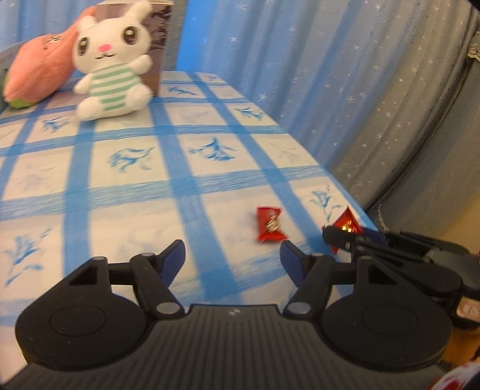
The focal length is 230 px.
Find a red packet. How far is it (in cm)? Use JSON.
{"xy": [267, 215], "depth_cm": 22.3}
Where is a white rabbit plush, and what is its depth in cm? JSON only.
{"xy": [110, 49], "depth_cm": 22.8}
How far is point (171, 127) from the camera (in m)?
0.313
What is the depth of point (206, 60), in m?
0.565
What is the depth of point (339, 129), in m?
0.823
